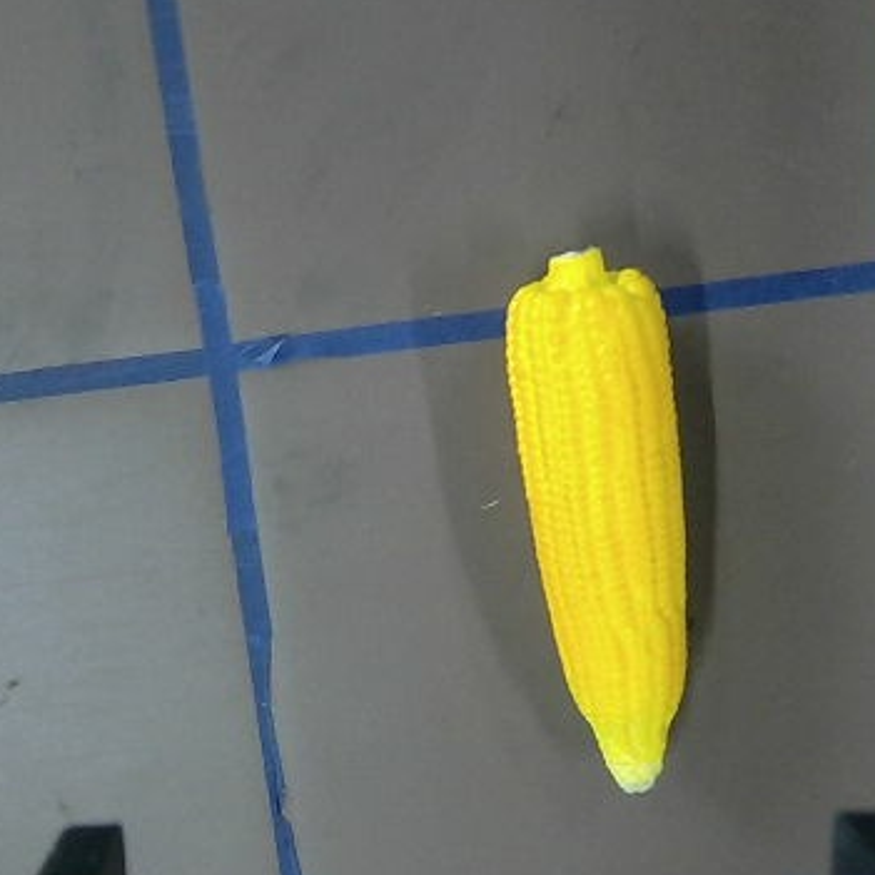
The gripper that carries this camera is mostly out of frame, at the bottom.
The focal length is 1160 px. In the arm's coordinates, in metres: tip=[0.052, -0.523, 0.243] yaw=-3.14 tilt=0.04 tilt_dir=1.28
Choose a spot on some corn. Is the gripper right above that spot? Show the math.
Corn: pixel (589, 335)
Where the gripper would land: (434, 492)
Offset right in the picture ≈ 0.047 m
Offset up in the picture ≈ 0.057 m
Picture right, in the arm's axes = (cos(yaw), sin(yaw)) = (cos(-3.14), sin(-3.14)) = (-1.000, -0.002)
Picture up, in the arm's axes = (-sin(yaw), cos(yaw)) = (0.002, -1.000)
Move = offset right * picture right + offset up * picture up = 0.047 * (-1.000, -0.002) + 0.057 * (0.002, -1.000) = (-0.047, -0.057) m
New position = tip + move = (0.052, -0.523) + (-0.047, -0.057) = (0.005, -0.580) m
Distance to move = sqrt((-0.047)^2 + (-0.057)^2) = 0.074 m
Lined up (within 0.02 m)? 0.074 >= 0.02, so no
